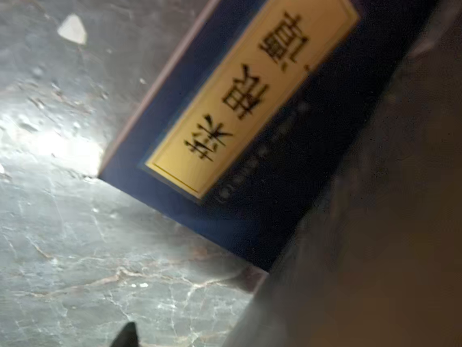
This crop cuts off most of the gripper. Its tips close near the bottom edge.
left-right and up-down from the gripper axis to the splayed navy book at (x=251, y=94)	right by 1.8 centimeters; up by 7.0 centimeters
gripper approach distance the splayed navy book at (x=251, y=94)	4.5 centimeters
